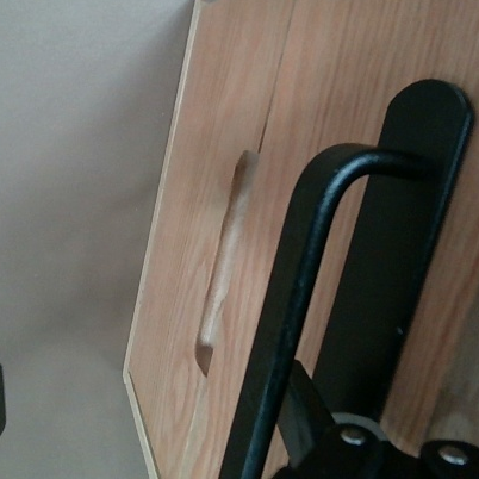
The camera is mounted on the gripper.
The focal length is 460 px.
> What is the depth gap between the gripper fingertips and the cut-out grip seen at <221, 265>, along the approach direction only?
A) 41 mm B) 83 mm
B
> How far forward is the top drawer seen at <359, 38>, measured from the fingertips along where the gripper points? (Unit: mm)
13 mm.
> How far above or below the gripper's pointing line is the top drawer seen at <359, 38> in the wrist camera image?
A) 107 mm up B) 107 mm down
A
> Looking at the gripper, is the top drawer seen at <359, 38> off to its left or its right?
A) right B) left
A
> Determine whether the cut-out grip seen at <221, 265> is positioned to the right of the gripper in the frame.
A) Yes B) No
A
